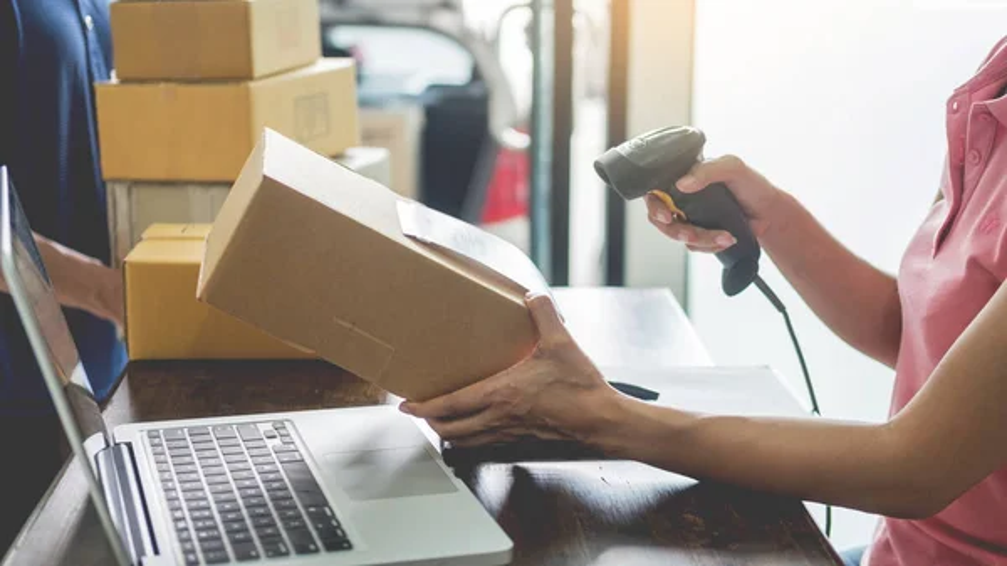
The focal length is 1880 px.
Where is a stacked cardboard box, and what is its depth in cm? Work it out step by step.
Location: (198, 199)
Opposite edges: (111, 219), (386, 158)
Apparent size = √((386 - 111)² + (219 - 158)²) = 282 px
True size ≈ 28.5 cm
Depth = focal length × true size / apparent size = 1880 × 28.5 / 282 = 190.0 cm
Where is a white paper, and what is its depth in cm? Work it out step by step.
Location: (717, 390)
Opposite edges: (601, 372), (806, 405)
Apparent size = √((806 - 601)² + (405 - 372)²) = 208 px
True size ≈ 17.3 cm
Depth = focal length × true size / apparent size = 1880 × 17.3 / 208 = 156.4 cm
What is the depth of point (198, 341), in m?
1.70
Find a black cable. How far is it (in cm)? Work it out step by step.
Location: (804, 370)
Opposite edges: (757, 276), (831, 534)
Apparent size = √((831 - 757)² + (534 - 276)²) = 268 px
True size ≈ 24.7 cm
Depth = focal length × true size / apparent size = 1880 × 24.7 / 268 = 173.3 cm
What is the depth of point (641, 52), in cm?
248.2
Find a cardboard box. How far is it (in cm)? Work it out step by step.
Location: (360, 276)
Opposite edges: (222, 209), (524, 356)
Apparent size = √((524 - 222)² + (356 - 209)²) = 336 px
True size ≈ 24.5 cm
Depth = focal length × true size / apparent size = 1880 × 24.5 / 336 = 137.1 cm
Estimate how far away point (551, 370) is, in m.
1.39
